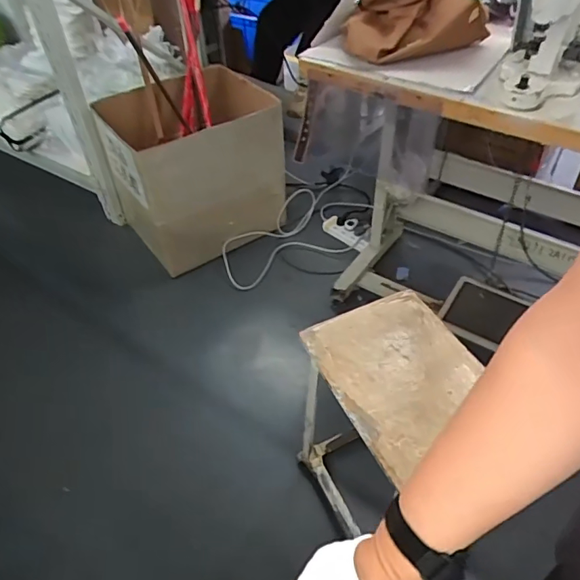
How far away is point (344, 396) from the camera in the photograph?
0.813 meters

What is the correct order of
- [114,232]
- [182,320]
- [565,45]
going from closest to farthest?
[565,45], [182,320], [114,232]

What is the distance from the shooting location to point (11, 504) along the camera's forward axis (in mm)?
1110

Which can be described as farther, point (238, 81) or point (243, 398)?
point (238, 81)

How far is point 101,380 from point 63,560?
46.1cm

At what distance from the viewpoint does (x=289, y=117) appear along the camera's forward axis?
5.924 feet

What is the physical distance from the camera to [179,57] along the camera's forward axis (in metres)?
1.769

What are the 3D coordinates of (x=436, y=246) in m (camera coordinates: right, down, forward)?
(0.505, -0.148, 1.694)

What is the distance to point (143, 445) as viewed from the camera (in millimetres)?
1284

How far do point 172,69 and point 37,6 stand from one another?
531 mm

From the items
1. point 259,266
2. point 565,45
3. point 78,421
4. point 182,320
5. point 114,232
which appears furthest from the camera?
point 114,232

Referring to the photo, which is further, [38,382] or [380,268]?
[380,268]

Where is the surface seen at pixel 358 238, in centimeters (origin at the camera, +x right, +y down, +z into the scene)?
(24.1, -18.1, 172.3)

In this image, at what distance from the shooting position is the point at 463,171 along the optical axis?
65.14 inches

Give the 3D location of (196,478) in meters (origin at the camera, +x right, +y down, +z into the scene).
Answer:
(-0.235, 0.475, 1.242)

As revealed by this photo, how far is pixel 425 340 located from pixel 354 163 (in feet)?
4.884

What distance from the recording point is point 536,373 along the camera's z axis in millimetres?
304

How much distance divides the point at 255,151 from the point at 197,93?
313 mm

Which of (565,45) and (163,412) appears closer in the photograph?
(565,45)

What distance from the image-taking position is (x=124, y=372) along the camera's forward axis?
1410mm

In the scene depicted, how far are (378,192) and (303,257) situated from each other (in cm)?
37.6

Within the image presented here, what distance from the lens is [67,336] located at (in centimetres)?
142.4

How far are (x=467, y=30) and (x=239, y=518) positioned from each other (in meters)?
1.213
